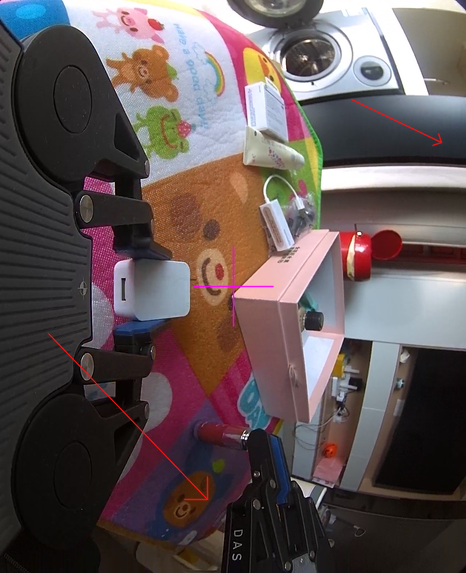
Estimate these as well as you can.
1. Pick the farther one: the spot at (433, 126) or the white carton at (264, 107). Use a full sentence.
When the spot at (433, 126) and the white carton at (264, 107) are compared by camera distance, the farther is the spot at (433, 126).
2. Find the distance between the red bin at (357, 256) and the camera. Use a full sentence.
Relative to the camera, the red bin at (357, 256) sits at a depth of 1.16 m.
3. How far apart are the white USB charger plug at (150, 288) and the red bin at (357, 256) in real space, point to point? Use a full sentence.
The straight-line distance between the white USB charger plug at (150, 288) and the red bin at (357, 256) is 1.23 m.
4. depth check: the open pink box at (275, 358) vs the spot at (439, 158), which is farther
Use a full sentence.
In terms of distance to the camera, between the open pink box at (275, 358) and the spot at (439, 158) the larger belongs to the spot at (439, 158).
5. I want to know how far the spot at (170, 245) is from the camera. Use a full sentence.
The spot at (170, 245) appears at a camera distance of 0.20 m.
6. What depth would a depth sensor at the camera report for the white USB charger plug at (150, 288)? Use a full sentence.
Relative to the camera, the white USB charger plug at (150, 288) sits at a depth of 0.13 m.
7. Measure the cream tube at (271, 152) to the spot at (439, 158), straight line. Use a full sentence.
The direct distance between the cream tube at (271, 152) and the spot at (439, 158) works out to 1.08 m.
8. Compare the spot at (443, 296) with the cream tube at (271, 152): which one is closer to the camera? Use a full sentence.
Of the cream tube at (271, 152) and the spot at (443, 296), the one nearer the lens is the cream tube at (271, 152).
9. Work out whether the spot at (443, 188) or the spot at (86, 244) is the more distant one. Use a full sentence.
Of the spot at (443, 188) and the spot at (86, 244), the more distant from the viewpoint is the spot at (443, 188).
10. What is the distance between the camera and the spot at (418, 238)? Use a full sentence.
In camera coordinates, the spot at (418, 238) has a depth of 1.19 m.
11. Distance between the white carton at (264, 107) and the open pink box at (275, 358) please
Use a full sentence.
The direct distance between the white carton at (264, 107) and the open pink box at (275, 358) works out to 0.29 m.
